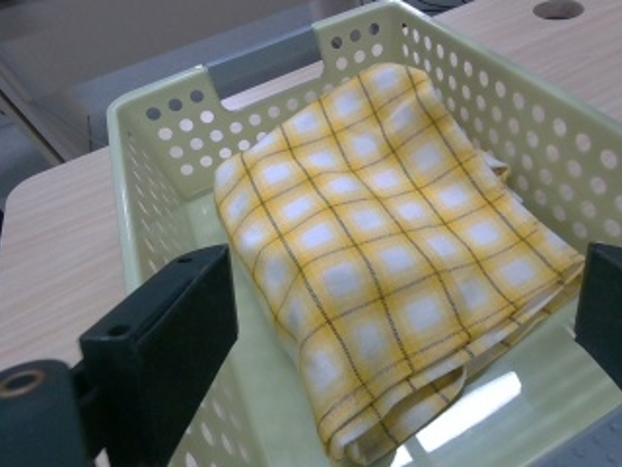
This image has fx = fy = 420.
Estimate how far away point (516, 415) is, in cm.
18.7
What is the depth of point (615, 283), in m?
0.083
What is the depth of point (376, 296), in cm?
19.3
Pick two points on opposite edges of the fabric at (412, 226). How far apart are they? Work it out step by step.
Physical span ~ 14.8 cm
Opposite edges: (277, 329), (491, 168)
Span in pixels = sqrt((491 - 277)**2 + (329 - 168)**2) = 268 px
